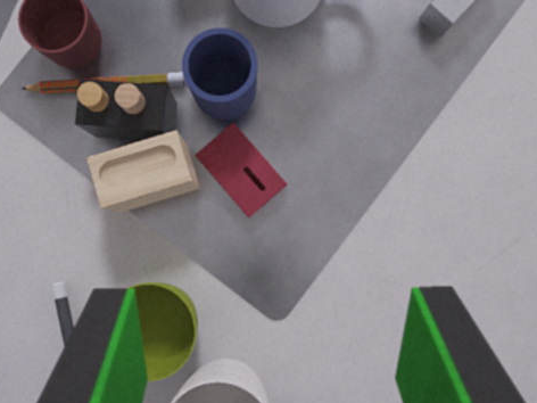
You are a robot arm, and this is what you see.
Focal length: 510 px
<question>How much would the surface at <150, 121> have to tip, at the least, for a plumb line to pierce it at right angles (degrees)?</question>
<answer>around 0 deg</answer>
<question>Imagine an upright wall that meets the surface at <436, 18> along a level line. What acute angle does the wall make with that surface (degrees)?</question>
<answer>around 1 deg</answer>
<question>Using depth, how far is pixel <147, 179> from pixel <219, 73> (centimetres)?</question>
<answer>around 11.4 cm</answer>
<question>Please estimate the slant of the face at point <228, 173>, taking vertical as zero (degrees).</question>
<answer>around 90 deg</answer>
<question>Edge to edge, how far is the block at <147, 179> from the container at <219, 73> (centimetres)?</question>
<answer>around 2.8 cm</answer>
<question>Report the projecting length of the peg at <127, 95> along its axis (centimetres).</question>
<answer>around 1.8 cm</answer>
